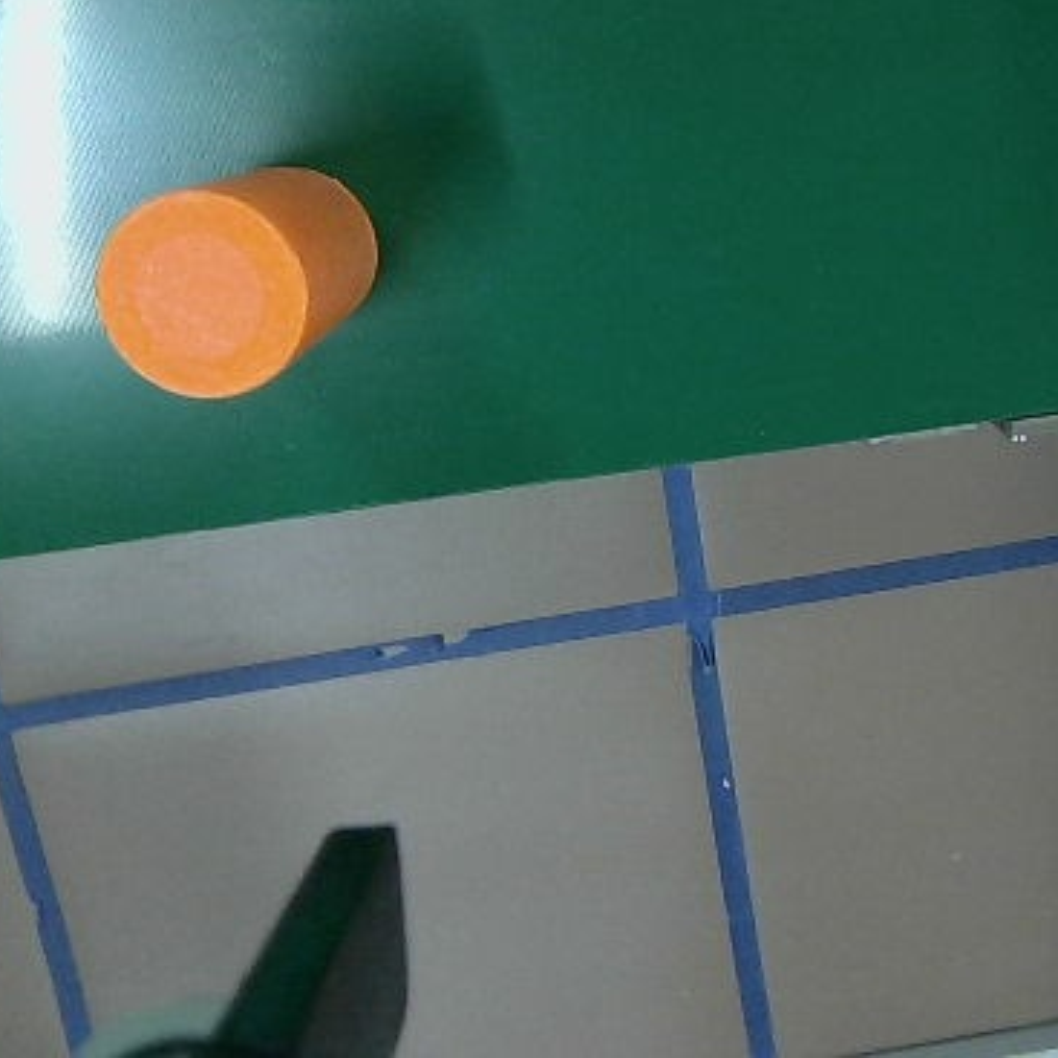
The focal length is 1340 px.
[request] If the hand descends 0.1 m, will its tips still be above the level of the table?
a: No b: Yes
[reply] b
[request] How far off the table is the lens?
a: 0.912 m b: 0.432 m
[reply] b
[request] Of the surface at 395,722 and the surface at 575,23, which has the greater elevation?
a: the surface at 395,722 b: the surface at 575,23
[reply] b
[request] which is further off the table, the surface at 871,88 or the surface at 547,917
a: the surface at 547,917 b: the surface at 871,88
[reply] b
